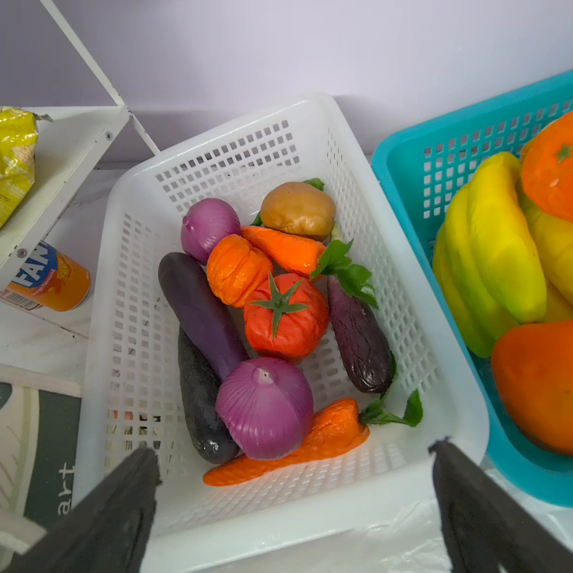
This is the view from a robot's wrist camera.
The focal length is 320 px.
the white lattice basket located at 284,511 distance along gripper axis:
4.3 centimeters
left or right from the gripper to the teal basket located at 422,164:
right
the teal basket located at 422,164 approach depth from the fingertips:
24.5 centimeters
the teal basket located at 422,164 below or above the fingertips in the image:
above
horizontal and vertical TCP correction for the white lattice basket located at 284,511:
0.2 centimeters to the left and 10.2 centimeters down
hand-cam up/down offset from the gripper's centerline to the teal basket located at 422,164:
4.2 centimeters up
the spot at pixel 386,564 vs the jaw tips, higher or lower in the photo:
lower
